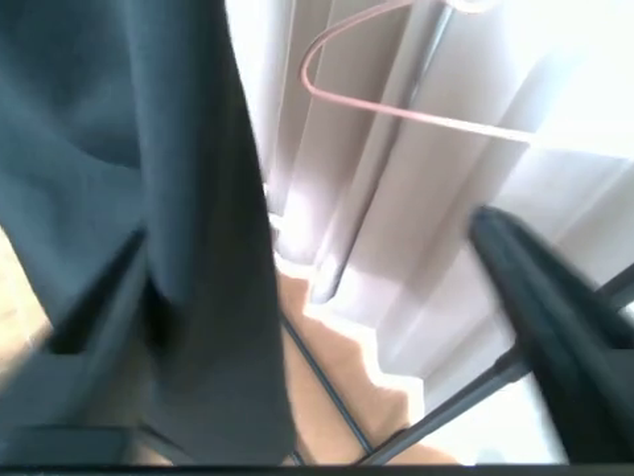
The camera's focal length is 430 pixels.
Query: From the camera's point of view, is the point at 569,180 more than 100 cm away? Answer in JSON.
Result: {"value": false}
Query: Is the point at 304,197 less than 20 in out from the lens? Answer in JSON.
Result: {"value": false}
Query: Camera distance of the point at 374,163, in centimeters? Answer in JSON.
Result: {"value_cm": 88.3}
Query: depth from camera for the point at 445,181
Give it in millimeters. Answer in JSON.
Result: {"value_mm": 758}
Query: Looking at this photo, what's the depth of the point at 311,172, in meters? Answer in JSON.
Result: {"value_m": 1.082}
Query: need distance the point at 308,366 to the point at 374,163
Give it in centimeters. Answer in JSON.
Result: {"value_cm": 56.3}
